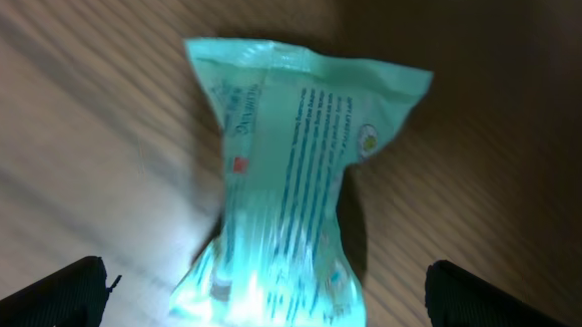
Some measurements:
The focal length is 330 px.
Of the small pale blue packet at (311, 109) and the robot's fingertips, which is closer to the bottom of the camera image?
The robot's fingertips are nearer the bottom of the camera image than the small pale blue packet at (311, 109).
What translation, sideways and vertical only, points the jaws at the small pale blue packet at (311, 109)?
1.5 centimetres right and 4.0 centimetres up, then it's aligned.
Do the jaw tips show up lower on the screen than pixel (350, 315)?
No.
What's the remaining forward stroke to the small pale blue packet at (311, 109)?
Around 3.3 centimetres to go.
